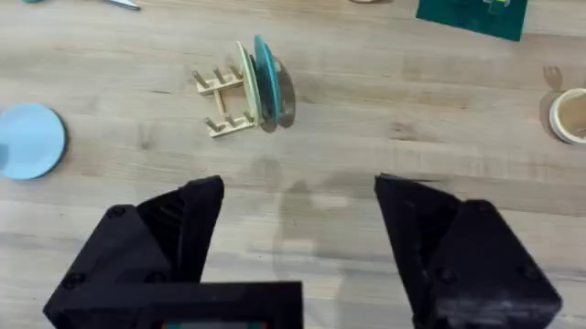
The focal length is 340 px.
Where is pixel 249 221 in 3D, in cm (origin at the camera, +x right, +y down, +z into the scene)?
(-6.9, 9.0, 48.6)

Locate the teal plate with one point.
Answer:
(266,78)

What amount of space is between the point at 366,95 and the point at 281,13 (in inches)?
7.28

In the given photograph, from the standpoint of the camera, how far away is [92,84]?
511 millimetres

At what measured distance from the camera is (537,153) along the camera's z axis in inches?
19.43

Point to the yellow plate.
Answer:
(246, 81)

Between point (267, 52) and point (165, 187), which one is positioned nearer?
point (267, 52)

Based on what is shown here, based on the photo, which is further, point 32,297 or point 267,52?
point 32,297

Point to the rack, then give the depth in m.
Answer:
(222, 100), 0.506 m

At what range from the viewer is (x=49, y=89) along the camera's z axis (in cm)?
51.1

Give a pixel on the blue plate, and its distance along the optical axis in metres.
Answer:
(29, 140), 0.498 metres

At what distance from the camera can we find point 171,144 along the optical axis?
50.0cm

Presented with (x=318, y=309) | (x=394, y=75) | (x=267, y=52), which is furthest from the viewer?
(x=394, y=75)

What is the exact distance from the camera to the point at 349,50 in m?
0.513

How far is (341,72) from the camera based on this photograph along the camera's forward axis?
0.509 m

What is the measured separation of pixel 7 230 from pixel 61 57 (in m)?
0.271

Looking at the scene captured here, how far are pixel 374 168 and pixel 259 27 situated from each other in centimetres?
27.9

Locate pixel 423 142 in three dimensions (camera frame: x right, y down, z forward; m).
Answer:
(0.187, -0.026, 0.496)

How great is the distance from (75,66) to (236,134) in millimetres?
273

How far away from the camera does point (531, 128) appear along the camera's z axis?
49.7 centimetres

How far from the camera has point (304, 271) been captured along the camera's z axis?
478 mm
